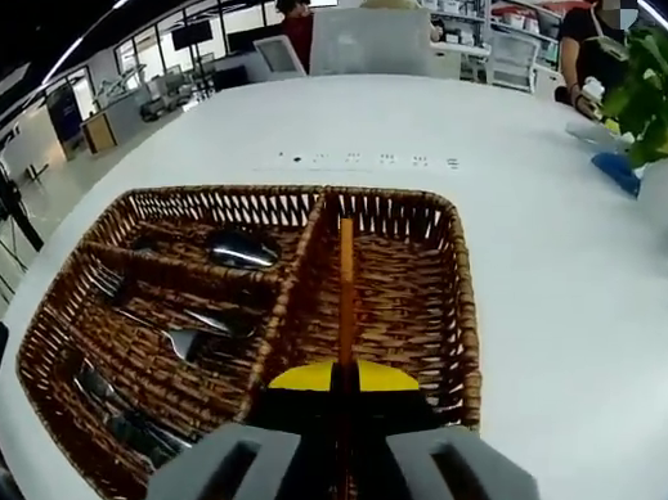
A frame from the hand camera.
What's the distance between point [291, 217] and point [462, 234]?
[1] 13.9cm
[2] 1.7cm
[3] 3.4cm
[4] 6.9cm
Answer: [1]
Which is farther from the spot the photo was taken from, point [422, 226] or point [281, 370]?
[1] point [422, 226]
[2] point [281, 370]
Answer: [1]
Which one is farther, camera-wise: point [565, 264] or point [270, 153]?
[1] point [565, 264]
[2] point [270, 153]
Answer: [2]
